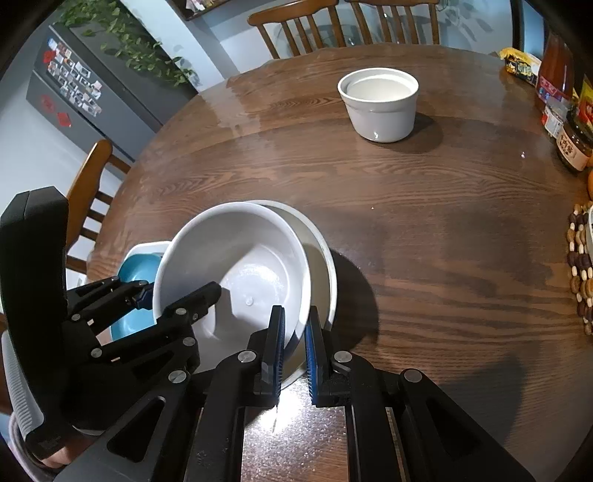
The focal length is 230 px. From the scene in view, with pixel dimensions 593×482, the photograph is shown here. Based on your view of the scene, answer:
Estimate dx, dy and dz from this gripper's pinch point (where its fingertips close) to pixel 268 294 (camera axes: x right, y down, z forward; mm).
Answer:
(-20, -6, 36)

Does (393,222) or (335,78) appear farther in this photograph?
(335,78)

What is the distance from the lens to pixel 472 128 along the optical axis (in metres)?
0.184

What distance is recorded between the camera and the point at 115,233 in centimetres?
38.0

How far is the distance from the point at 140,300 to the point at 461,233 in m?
0.260

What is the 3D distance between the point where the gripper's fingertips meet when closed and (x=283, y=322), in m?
0.020

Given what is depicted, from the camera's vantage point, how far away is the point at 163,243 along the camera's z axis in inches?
9.57

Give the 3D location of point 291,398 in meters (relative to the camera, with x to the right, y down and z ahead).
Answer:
(-0.002, 0.117, 0.158)

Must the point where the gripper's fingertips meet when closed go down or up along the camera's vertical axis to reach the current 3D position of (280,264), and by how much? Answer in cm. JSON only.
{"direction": "up", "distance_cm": 2.9}

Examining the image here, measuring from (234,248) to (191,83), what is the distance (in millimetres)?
1528

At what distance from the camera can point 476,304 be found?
0.133 m

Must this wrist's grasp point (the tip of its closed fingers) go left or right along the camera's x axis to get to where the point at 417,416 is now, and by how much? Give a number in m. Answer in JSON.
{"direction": "right", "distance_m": 0.035}

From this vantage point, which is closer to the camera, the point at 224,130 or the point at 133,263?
the point at 133,263

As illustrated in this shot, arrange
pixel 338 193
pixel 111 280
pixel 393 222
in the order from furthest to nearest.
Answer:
pixel 338 193
pixel 393 222
pixel 111 280

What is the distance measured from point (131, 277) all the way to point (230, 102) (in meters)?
0.395

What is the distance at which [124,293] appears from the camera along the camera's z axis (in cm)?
12.8

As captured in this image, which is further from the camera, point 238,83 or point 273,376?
point 238,83

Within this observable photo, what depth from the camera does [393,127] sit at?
0.189 meters

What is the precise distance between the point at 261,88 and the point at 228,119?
0.337ft

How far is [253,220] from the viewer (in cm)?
15.0

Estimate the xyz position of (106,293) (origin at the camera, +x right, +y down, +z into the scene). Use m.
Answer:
(-0.140, 0.030, 0.126)

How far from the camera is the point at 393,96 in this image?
194mm

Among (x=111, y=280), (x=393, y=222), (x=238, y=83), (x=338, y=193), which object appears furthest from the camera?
(x=238, y=83)

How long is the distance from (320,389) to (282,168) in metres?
0.238

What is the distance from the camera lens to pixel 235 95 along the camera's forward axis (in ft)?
1.336

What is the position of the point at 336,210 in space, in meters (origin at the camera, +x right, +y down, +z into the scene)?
(0.040, -0.041, 0.208)

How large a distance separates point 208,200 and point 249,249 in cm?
15.1
